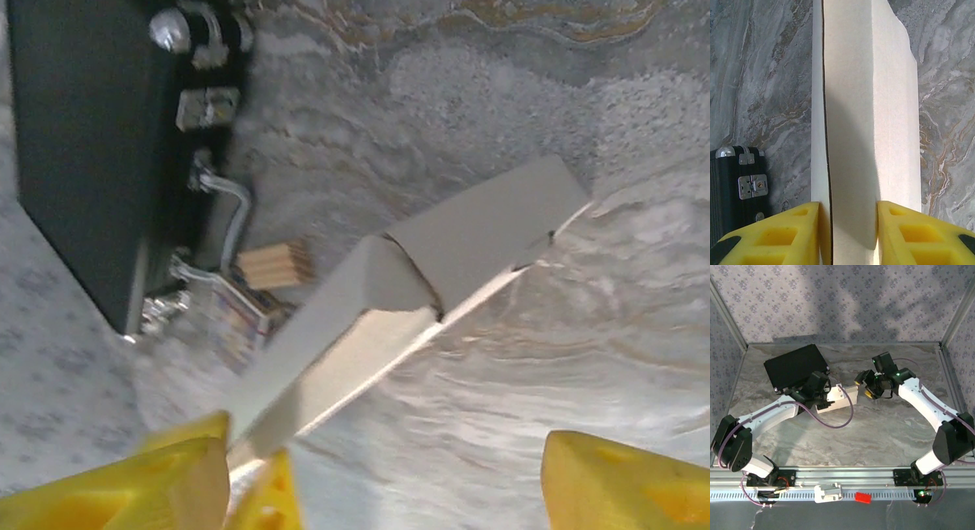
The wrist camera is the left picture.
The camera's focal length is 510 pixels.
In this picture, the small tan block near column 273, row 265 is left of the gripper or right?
That's left.

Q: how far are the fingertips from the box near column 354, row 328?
Approximately 0.040 meters.

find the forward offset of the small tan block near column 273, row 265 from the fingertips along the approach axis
0.257 meters in the pointing direction.

